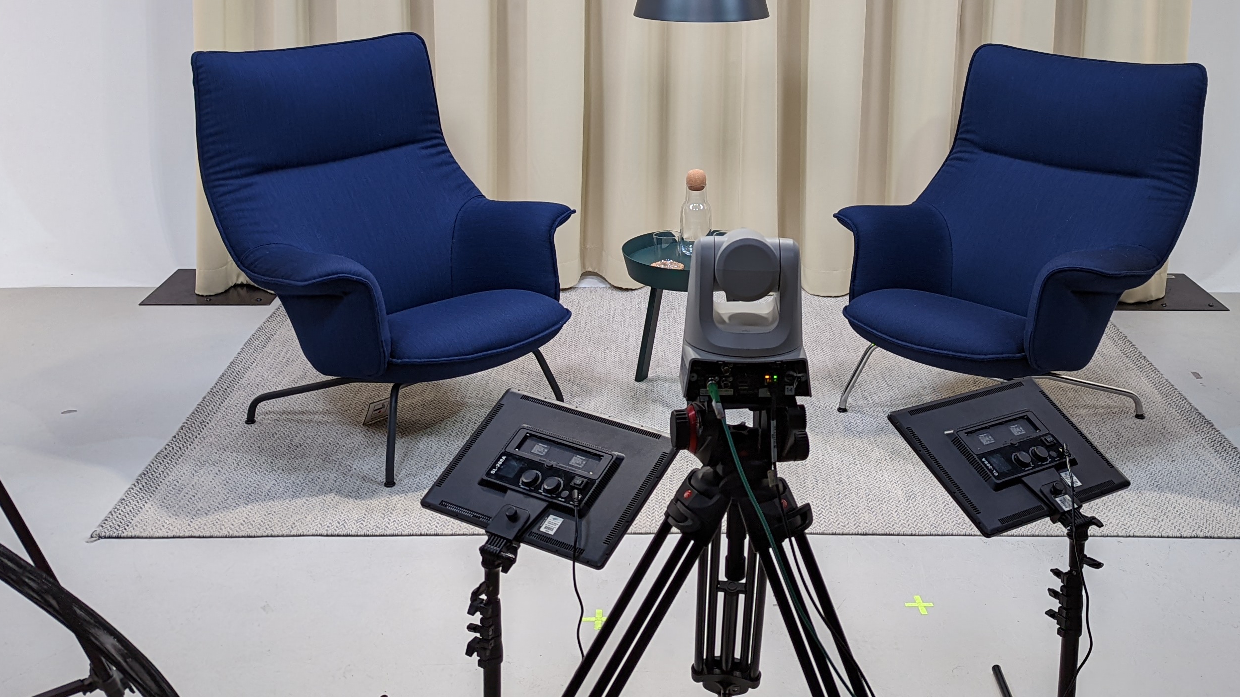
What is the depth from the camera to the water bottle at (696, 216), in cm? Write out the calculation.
Opposite edges: (688, 171), (688, 252)
True size parallel to the image plane ≈ 24.8 cm
Size in pixels = 252 − 171 = 81 px
Focal length ≈ 1410 px
Distance = focal length × true size / size in pixels = 1410 × 24.8 / 81 = 431.7 cm
